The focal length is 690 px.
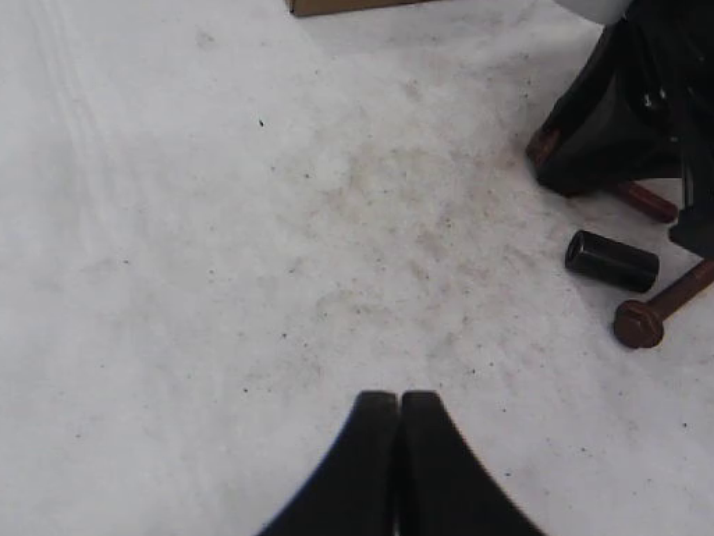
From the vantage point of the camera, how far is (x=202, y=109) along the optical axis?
29.8 centimetres

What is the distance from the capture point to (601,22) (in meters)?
0.23

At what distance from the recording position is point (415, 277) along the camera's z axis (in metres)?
0.27

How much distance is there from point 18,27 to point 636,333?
0.29 m

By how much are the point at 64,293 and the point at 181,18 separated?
0.487 feet

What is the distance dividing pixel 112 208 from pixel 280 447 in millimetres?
112

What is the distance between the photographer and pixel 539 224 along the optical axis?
30.0cm

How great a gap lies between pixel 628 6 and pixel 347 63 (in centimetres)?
14.0

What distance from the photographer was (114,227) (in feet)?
0.86

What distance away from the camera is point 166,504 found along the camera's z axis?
0.22 meters

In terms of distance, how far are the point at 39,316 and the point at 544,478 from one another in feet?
0.60

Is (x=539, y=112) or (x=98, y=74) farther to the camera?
(x=539, y=112)

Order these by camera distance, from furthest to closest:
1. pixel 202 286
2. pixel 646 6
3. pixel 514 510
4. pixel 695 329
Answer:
pixel 695 329
pixel 202 286
pixel 646 6
pixel 514 510

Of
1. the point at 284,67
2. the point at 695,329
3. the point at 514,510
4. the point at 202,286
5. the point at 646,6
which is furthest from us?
the point at 284,67

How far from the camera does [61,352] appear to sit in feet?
0.77

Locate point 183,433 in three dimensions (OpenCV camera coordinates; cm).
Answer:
(-5.6, 5.4, 22.8)

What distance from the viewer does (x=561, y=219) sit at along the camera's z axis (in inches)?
11.96

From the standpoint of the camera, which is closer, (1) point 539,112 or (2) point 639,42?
(2) point 639,42

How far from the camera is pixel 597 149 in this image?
278 millimetres

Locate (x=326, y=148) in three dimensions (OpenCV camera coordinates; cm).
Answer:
(-1.3, -5.2, 30.0)

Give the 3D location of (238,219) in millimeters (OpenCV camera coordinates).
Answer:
(-47, -19, 273)

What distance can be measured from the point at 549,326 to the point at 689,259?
83 millimetres

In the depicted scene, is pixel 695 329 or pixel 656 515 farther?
pixel 695 329
